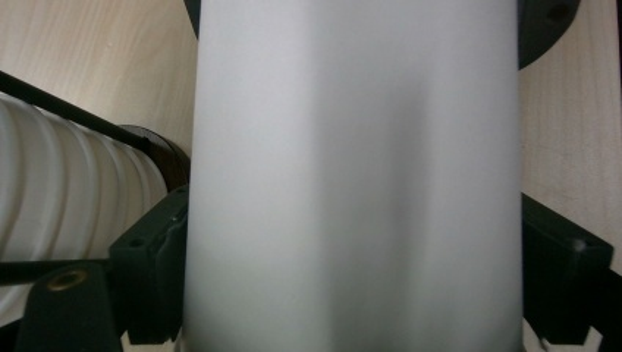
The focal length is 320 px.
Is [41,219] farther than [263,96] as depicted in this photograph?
Yes

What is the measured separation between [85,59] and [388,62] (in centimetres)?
23.5

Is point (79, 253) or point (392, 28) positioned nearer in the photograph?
point (392, 28)

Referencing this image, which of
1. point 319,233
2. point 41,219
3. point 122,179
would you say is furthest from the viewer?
point 122,179

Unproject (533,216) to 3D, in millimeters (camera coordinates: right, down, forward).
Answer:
(44, 8, 63)

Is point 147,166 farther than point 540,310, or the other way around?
point 147,166

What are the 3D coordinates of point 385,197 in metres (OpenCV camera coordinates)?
(0.011, 0.003, 0.048)

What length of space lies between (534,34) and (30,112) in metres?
0.15

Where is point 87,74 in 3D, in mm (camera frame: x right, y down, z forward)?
(-145, -66, 205)

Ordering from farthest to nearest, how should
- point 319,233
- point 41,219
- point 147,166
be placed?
point 147,166
point 41,219
point 319,233

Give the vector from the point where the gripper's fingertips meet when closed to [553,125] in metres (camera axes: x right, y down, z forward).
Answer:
(0.102, -0.031, 0.031)

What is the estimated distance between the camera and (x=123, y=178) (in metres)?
0.13

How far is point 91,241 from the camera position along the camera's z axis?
0.12m

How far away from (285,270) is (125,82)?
20.0cm

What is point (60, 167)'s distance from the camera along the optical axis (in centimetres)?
10.7

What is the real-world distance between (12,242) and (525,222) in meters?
0.13

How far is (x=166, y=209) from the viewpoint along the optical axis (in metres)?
0.07

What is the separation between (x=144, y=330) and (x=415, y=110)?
0.223 feet

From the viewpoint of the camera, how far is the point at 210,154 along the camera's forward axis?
5.5cm

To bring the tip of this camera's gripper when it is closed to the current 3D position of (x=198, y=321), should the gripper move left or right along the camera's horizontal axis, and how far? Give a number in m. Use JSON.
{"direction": "left", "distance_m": 0.030}

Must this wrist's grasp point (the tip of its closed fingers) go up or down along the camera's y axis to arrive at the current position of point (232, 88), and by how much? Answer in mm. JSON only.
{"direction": "up", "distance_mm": 22}

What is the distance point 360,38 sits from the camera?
47 millimetres

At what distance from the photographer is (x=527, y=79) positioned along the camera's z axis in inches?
5.93

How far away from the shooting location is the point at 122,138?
6.10 inches

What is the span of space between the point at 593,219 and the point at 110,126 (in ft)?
0.72

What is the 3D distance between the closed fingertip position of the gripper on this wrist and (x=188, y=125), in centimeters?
11.0

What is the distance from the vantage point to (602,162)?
139 mm
